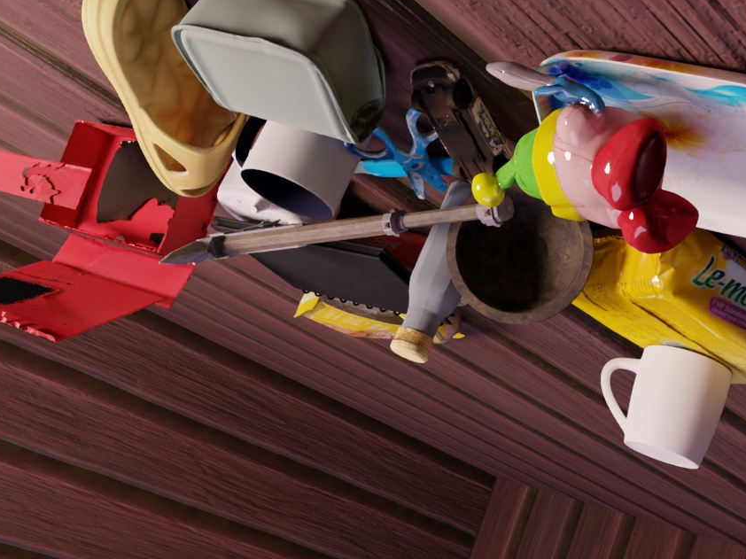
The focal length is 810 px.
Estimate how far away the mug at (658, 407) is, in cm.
73.7
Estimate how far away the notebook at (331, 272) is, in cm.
88.2
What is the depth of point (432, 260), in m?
0.706
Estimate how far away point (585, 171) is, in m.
0.455
